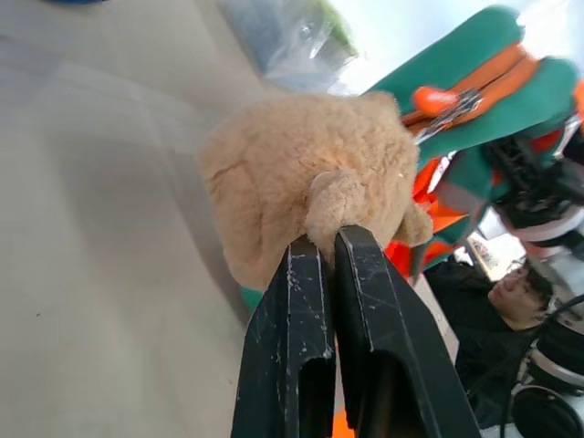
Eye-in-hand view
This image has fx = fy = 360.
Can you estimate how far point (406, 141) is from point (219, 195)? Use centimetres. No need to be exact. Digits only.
7
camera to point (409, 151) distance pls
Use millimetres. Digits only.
136
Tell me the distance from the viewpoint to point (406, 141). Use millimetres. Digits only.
137
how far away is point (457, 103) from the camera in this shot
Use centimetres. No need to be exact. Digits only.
16
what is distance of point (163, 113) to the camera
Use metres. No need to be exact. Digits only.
0.29
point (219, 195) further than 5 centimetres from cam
yes
